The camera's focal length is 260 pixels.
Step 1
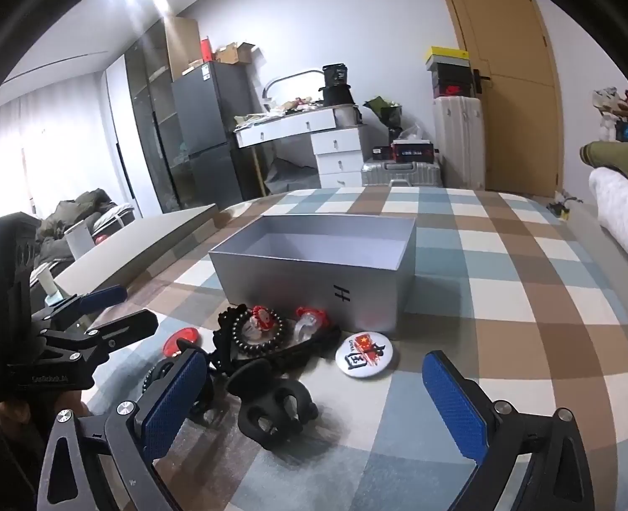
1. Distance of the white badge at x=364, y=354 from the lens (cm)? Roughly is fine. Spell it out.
Seventeen centimetres.
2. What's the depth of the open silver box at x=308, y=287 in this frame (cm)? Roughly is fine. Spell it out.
Twenty centimetres.
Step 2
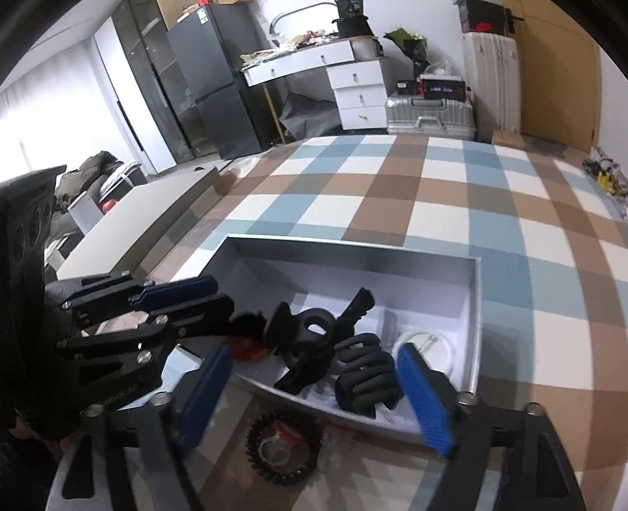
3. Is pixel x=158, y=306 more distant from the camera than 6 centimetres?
Yes.
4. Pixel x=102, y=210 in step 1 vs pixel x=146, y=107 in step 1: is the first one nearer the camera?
Yes.
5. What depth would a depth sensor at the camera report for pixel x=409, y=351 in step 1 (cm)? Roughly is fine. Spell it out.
Seventeen centimetres.
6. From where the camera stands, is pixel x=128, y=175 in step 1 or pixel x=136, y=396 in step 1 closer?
Pixel x=136, y=396 in step 1.
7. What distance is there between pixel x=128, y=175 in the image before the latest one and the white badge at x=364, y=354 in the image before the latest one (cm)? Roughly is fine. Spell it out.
Three hundred forty-six centimetres.
